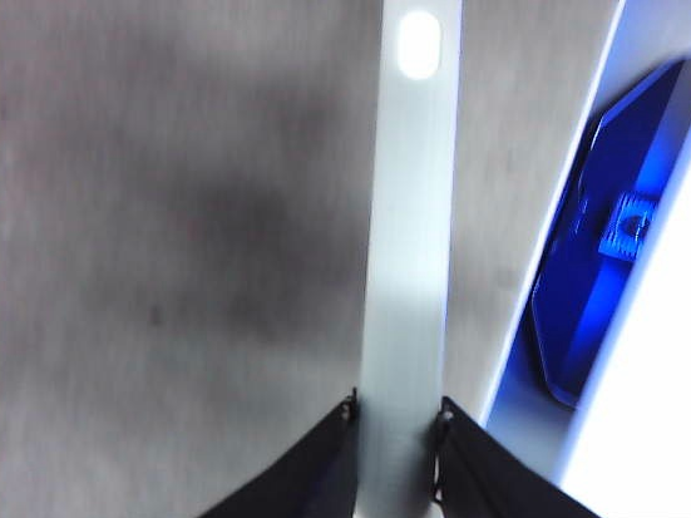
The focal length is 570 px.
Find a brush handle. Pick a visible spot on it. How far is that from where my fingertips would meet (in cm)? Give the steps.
Where the fingertips would meet: at (401, 438), depth ≈ 12.3 cm
Brush handle: at (411, 251), depth ≈ 11.6 cm
Ahead = object depth - fingertip depth = 11.6 - 12.3 = -0.7 cm
Right of the fingertips ≈ 0.2 cm
Down from the fingertips ≈ -4.0 cm
Total distance = sqrt(ahead^2 + right^2 + down^2) = sqrt((-0.7)^2 + 0.2^2 + (-4.0)^2) = 4.1 cm
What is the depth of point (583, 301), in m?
0.90
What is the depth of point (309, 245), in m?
0.25
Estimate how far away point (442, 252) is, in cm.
11.8
